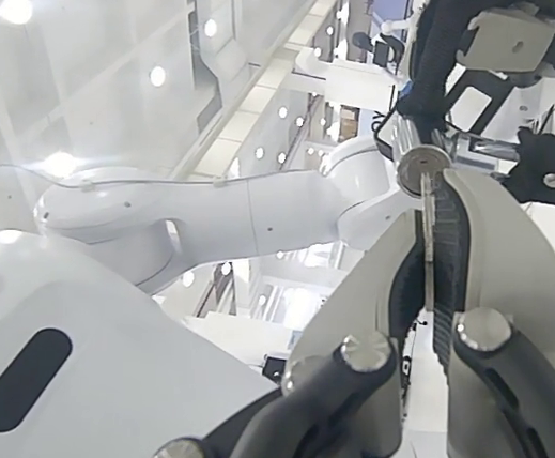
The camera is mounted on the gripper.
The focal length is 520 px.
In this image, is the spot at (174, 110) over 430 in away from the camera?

No

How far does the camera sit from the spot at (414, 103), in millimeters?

Looks like 183 mm.

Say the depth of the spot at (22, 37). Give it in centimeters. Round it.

Roughly 401 cm.

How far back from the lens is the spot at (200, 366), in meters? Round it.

About 0.42 m.

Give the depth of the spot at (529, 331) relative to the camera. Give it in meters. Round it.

I'd estimate 0.09 m.

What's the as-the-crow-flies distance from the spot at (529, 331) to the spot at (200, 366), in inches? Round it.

Approximately 14 in.

